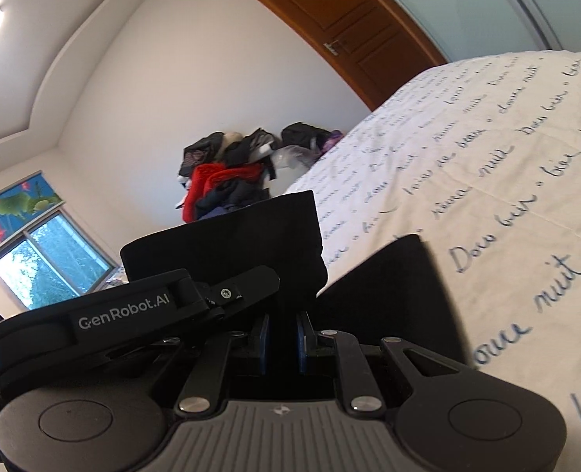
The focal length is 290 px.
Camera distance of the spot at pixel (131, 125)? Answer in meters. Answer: 2.48 metres
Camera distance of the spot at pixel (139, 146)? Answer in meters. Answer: 2.57 metres
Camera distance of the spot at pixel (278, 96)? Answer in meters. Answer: 2.29 metres
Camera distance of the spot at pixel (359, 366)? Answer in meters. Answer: 0.07 metres
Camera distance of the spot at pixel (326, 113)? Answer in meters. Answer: 2.31 metres
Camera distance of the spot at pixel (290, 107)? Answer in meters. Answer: 2.32 metres
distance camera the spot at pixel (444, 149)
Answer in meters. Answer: 0.27 metres
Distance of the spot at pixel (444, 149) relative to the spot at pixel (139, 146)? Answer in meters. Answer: 2.96 metres
